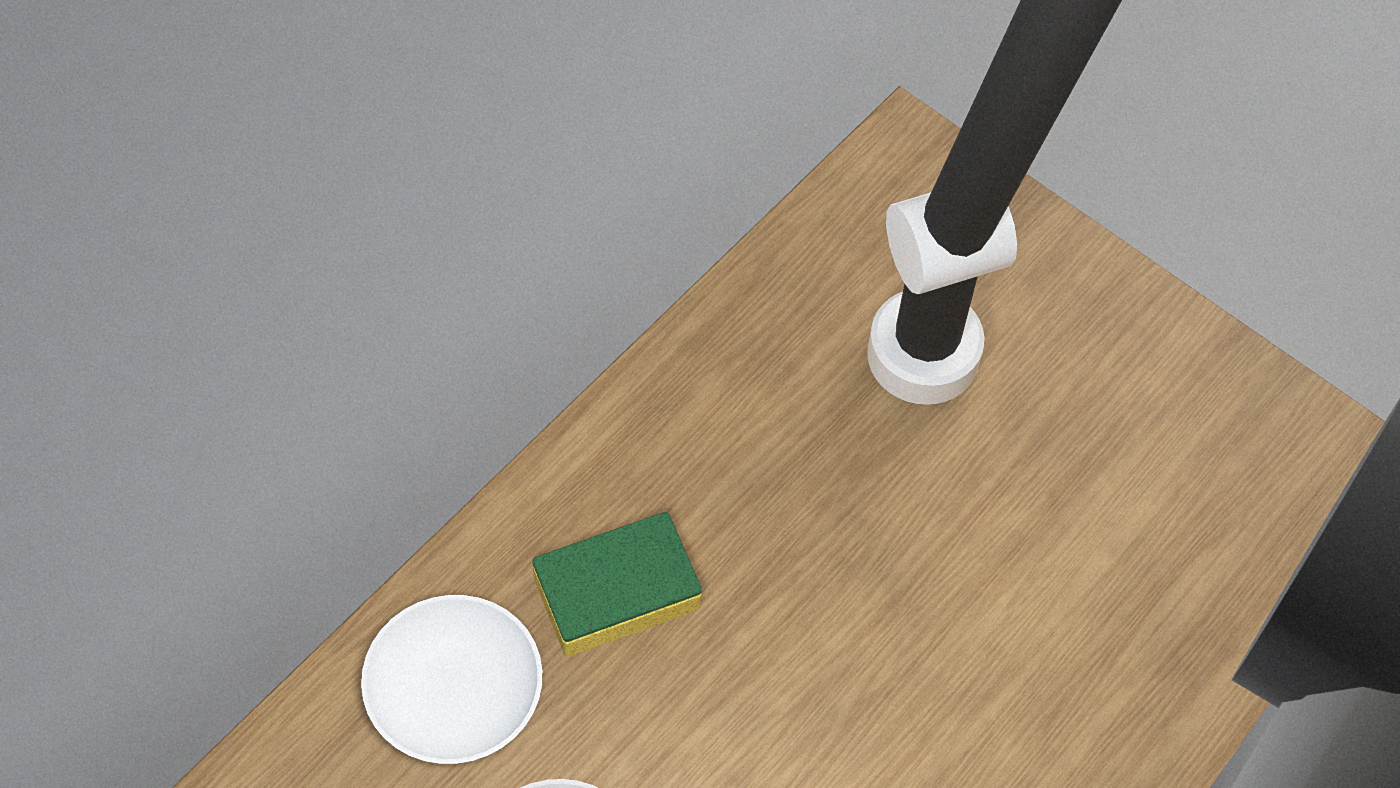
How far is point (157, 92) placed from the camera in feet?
8.224

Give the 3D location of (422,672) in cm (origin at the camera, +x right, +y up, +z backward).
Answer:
(-18.0, -18.1, -143.5)

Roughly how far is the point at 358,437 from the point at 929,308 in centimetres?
98.1

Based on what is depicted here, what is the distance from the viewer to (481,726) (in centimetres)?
141.8

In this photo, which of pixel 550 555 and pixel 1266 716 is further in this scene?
pixel 550 555

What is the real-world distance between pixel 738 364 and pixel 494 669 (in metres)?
0.283

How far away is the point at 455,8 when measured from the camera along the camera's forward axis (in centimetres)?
257.7

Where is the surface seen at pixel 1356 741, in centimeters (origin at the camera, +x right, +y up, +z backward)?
(19.6, -10.4, -66.1)

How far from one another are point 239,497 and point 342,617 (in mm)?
175

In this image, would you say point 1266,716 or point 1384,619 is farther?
point 1266,716

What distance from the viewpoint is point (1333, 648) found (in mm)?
666

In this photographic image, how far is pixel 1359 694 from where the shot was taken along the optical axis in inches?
26.24

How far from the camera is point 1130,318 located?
158.6cm

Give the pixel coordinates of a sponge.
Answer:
(617, 583)

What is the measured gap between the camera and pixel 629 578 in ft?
4.730

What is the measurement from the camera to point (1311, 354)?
238.0 centimetres

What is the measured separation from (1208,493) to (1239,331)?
0.135 m

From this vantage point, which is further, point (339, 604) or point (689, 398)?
point (339, 604)
